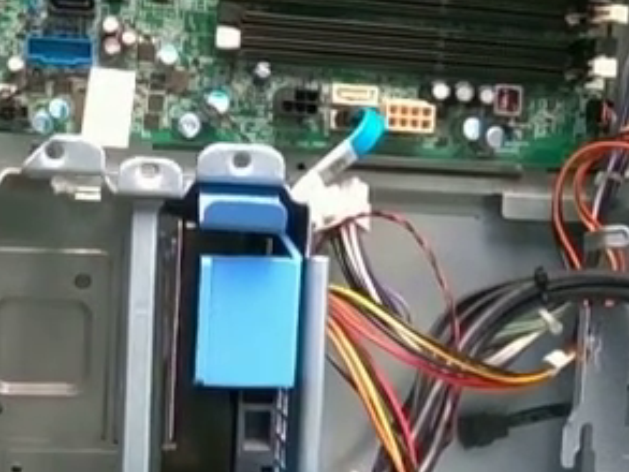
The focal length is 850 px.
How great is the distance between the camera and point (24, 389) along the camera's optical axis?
0.304 metres

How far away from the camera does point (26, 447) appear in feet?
0.998

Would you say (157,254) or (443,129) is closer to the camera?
(157,254)

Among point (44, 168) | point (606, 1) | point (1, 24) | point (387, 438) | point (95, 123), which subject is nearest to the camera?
point (44, 168)

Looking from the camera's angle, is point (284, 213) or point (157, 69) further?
point (157, 69)

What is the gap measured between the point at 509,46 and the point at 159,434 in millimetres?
216

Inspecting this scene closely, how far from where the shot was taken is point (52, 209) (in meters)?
0.303

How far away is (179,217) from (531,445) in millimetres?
234

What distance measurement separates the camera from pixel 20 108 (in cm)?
28.3

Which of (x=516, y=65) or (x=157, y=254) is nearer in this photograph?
(x=157, y=254)

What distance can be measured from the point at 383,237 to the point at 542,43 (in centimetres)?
9.3

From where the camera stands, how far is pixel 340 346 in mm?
264

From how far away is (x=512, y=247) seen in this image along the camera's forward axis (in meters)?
0.347

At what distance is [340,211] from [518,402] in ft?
0.363

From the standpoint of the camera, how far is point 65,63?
28.5 centimetres

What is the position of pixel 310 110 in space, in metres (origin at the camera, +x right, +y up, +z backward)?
(-0.002, 0.045, -0.306)

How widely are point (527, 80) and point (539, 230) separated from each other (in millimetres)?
61

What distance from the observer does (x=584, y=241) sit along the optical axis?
1.055ft

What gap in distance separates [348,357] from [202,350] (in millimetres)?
103

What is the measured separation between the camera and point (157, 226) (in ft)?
0.553

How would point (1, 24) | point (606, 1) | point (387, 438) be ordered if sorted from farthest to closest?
point (606, 1) → point (1, 24) → point (387, 438)

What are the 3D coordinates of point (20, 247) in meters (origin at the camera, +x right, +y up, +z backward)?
(-0.108, -0.004, -0.302)

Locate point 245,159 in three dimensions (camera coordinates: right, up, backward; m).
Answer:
(-0.014, 0.015, -0.167)
